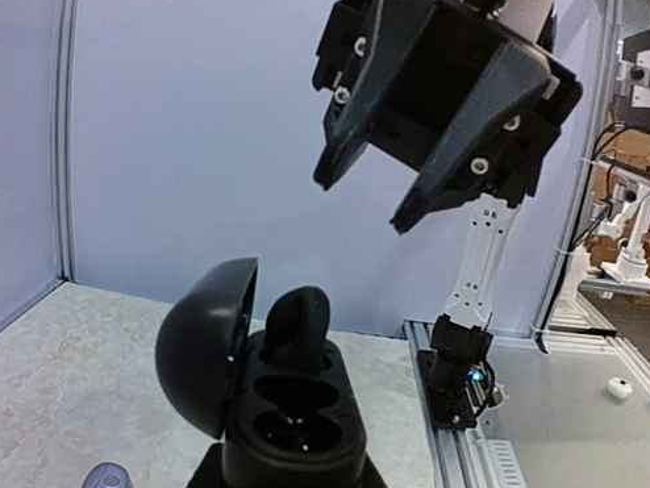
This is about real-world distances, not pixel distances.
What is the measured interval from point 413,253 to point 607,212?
409 millimetres

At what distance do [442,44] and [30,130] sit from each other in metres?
0.814

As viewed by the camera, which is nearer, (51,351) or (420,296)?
(51,351)

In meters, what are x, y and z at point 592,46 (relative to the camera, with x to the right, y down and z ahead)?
(0.514, -0.364, 0.690)

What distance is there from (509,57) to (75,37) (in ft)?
2.902

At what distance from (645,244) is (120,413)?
13.537 feet

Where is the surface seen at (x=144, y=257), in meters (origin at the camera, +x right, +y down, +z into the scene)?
(-0.372, 0.029, 0.873)

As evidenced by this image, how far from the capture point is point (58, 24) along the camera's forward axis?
2.276ft

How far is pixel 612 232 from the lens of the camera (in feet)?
3.827

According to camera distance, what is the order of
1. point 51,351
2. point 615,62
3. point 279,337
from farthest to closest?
point 615,62 → point 51,351 → point 279,337

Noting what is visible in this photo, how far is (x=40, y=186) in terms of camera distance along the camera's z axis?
29.67 inches

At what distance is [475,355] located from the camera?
2.001 feet

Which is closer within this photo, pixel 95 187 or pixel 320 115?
pixel 320 115

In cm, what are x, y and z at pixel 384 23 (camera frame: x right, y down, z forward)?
(2.0, -6.8, 12.6)

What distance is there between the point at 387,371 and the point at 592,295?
84.2 centimetres

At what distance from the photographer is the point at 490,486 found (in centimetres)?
49.3

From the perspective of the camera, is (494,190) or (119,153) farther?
(119,153)

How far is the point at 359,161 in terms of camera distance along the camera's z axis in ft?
2.594

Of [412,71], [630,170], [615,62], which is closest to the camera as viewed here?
[412,71]

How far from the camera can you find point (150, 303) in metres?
0.812

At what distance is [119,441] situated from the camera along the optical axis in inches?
18.79

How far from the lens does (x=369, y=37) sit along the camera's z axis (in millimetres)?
129

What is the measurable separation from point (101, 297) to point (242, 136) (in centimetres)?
41.6
